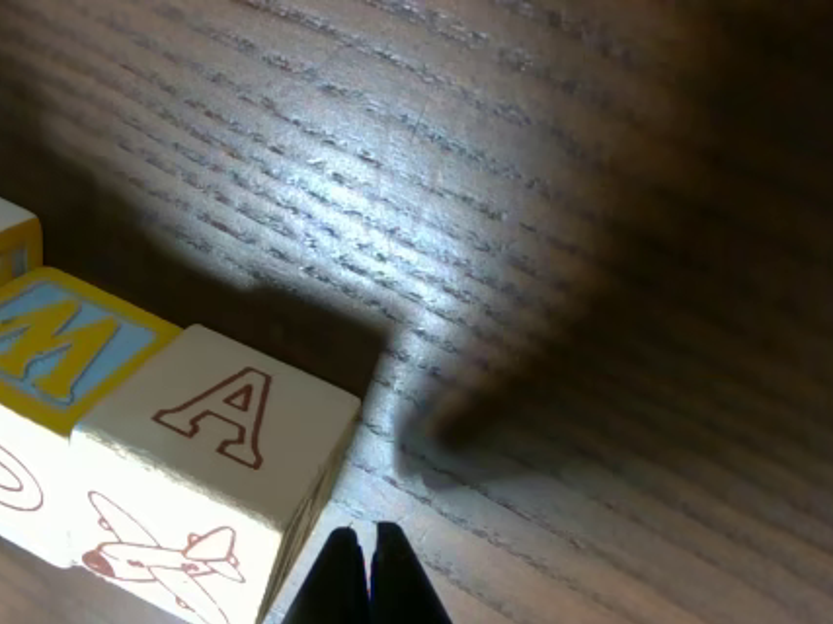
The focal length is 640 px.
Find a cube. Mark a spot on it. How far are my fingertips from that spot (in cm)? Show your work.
Where the fingertips would meet: at (355, 580), depth ≈ 9.5 cm
Cube: at (209, 445), depth ≈ 8.2 cm
Ahead = object depth - fingertip depth = 8.2 - 9.5 = -1.3 cm
Right of the fingertips ≈ -1.9 cm
Down from the fingertips ≈ -2.2 cm
Distance = √(ahead² + right² + down²) = √((-1.3)² + (-1.9)² + (-2.2)²) = 3.2 cm
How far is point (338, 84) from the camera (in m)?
0.08
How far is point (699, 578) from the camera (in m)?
0.09
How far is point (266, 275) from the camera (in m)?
0.09
